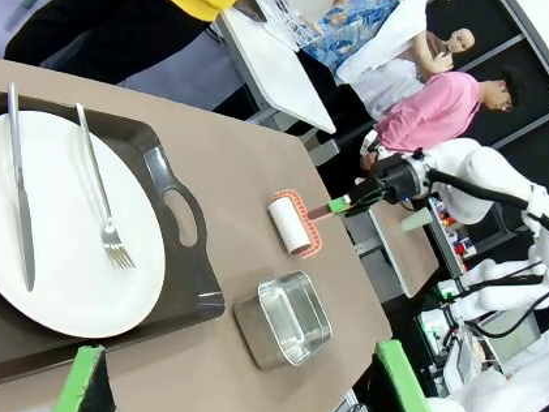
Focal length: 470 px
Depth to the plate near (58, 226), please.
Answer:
Close to 44 cm.
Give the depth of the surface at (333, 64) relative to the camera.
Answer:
241 cm, roughly.
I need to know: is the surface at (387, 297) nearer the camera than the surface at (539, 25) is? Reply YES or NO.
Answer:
YES
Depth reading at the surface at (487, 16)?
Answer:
360 cm.
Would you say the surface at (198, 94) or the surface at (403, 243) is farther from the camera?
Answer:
It's the surface at (198, 94).
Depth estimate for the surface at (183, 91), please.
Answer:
Roughly 270 cm.
